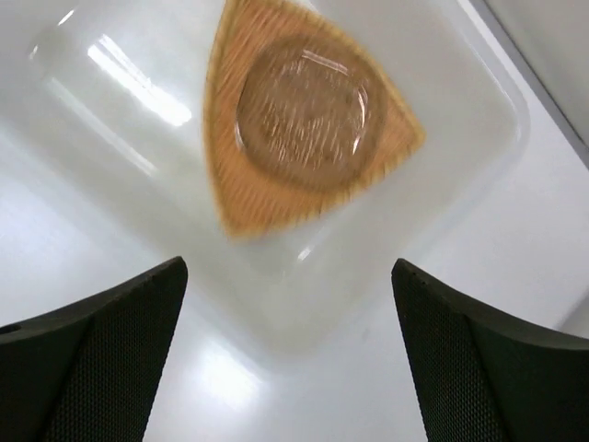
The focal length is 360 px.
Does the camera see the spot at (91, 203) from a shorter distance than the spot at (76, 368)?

nope

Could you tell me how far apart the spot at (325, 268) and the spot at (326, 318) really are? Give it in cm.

The segment joining the spot at (325, 268) and the spot at (326, 318) has a length of 6.3 centimeters.

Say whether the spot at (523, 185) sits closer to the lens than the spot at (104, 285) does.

nope

